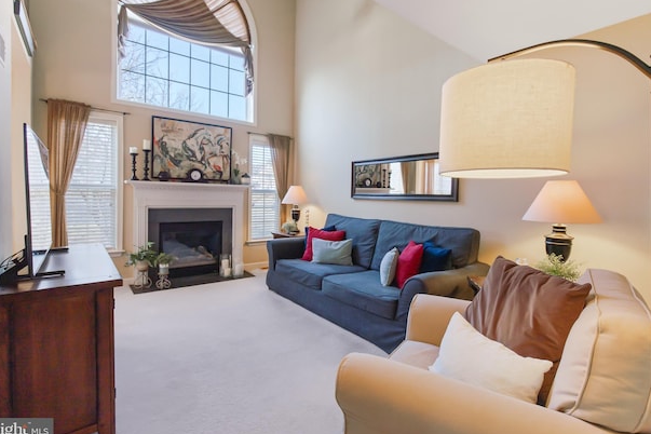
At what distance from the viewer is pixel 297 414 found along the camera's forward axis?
1874 millimetres

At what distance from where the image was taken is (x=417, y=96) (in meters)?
3.63

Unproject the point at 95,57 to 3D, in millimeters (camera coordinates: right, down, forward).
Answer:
(-2823, -1955, 4006)

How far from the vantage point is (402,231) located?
137 inches

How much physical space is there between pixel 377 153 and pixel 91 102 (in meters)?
3.56

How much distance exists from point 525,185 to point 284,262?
254 cm

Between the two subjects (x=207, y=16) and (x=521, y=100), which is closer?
(x=521, y=100)

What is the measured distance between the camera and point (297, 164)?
5602 millimetres

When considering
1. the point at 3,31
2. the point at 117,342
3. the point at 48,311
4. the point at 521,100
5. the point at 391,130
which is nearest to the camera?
the point at 521,100

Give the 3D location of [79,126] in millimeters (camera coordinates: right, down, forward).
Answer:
(-2898, -1062, 3853)

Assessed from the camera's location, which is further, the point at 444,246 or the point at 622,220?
the point at 444,246

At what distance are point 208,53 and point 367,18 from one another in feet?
8.12

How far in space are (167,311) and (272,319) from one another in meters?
1.12

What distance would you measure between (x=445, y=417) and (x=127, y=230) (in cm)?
450

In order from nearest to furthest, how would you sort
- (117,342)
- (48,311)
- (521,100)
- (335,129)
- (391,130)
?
1. (521,100)
2. (48,311)
3. (117,342)
4. (391,130)
5. (335,129)

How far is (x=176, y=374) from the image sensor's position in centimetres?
225

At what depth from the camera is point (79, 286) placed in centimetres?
146

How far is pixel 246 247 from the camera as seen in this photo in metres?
5.33

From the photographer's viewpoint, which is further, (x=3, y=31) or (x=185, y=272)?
(x=185, y=272)

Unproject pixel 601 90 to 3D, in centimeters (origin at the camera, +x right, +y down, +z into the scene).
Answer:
(202, -93, 241)

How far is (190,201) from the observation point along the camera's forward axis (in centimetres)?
464

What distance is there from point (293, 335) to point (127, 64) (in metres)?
4.13

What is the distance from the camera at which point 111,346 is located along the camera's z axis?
62.1 inches
